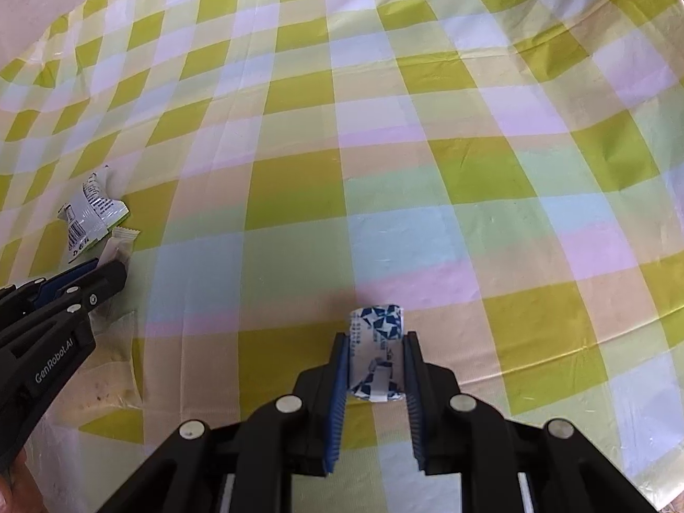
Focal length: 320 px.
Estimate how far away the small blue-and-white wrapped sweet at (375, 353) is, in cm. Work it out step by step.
Actual span ≈ 3.6 cm
Endpoints: (375, 402), (376, 305)
Span in pixels = √((376 − 375)² + (402 − 305)²) = 97 px
Distance = focal length × actual span ÷ span in pixels = 320 × 3.6 ÷ 97 = 11.9 cm
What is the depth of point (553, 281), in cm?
14.7
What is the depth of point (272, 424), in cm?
6.9
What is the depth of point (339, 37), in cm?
26.5
